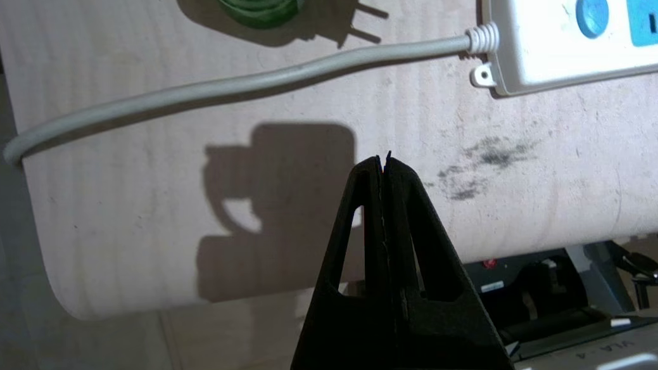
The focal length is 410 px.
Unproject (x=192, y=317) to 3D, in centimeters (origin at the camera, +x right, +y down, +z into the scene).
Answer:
(-31.1, 30.2, 95.2)

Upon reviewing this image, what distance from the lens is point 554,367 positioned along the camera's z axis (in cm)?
38.1

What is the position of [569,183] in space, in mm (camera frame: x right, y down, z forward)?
(121, -1, 203)

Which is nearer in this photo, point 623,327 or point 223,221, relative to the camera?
point 223,221

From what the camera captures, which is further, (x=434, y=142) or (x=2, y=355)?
(x=2, y=355)

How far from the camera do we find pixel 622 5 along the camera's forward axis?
0.555 feet

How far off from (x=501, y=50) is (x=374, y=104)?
62mm

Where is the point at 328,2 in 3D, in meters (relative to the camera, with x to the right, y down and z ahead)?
(0.000, -0.086, 0.196)

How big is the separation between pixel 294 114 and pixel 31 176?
0.128m

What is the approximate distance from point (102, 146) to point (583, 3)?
0.223m

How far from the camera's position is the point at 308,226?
0.205m

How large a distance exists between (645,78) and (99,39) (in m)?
0.266

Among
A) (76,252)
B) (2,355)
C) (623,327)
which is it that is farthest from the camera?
(2,355)

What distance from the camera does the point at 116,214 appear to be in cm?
20.2

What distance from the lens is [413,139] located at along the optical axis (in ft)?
0.659

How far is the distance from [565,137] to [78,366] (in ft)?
3.703

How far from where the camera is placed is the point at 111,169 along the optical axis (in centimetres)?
20.0

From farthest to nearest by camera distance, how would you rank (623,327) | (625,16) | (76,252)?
(623,327)
(76,252)
(625,16)

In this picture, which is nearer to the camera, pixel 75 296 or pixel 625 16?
pixel 625 16

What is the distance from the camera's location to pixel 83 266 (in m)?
0.204

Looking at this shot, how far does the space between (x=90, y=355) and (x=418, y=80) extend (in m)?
1.068

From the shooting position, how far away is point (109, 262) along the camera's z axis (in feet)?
0.670

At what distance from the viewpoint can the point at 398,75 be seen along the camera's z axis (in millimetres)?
198
